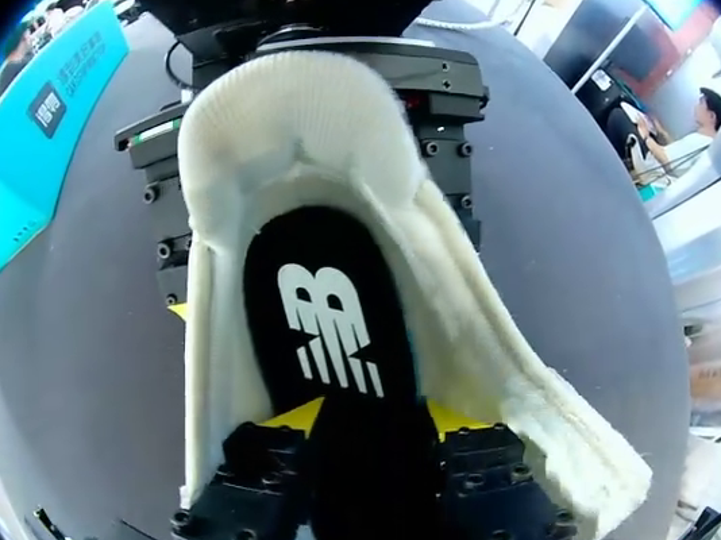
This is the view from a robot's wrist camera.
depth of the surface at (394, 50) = 6.8 centimeters
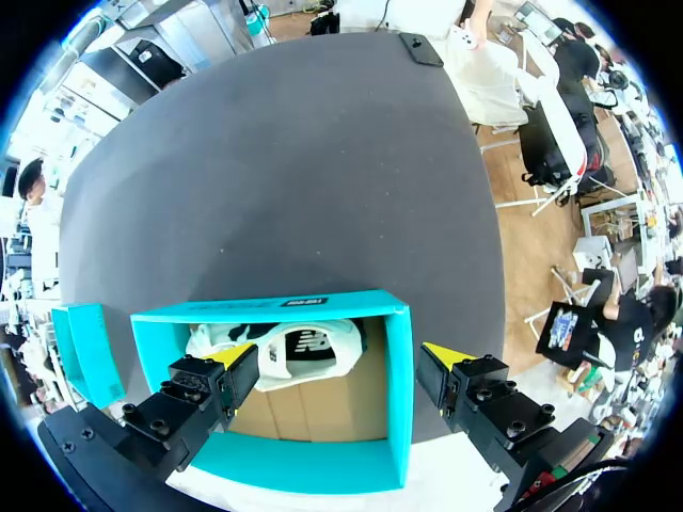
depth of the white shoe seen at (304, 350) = 29.5 centimeters
